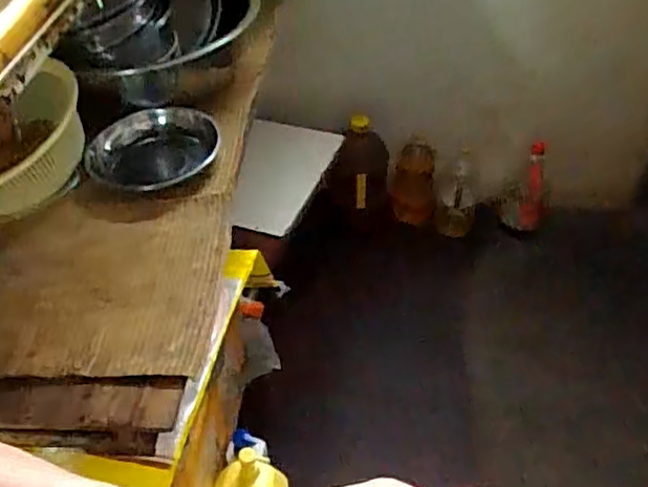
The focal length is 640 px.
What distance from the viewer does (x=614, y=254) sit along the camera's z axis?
6.260 feet

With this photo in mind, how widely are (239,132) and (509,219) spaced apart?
1135 mm

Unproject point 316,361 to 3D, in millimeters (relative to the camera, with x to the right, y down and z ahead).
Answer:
(-28, 427, 2316)

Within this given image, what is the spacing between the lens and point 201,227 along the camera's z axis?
826 millimetres

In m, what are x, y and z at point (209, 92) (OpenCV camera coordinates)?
(-0.170, -0.222, 0.947)

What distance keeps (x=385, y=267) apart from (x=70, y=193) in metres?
1.390

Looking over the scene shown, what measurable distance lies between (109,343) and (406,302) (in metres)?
1.579

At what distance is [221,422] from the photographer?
47.55 inches

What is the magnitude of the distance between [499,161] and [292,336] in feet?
3.199

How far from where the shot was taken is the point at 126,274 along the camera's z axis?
753 mm

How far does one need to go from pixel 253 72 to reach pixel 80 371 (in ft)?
1.800

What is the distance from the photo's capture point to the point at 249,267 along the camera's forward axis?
3.623 ft

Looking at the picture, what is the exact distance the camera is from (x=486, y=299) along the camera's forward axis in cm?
201.7

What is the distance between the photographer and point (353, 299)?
2.222 meters

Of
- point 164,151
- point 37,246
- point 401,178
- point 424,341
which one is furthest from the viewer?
point 424,341

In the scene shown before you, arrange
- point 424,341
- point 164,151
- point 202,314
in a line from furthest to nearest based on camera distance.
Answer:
point 424,341 > point 164,151 > point 202,314

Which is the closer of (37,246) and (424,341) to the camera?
(37,246)

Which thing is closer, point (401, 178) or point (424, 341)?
point (401, 178)

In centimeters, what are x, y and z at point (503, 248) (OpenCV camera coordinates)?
(54.5, 1.4, 194.1)

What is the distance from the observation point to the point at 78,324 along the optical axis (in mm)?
704

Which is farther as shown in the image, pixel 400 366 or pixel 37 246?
pixel 400 366

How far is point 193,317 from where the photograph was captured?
2.299 ft

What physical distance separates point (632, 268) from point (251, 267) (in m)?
1.261
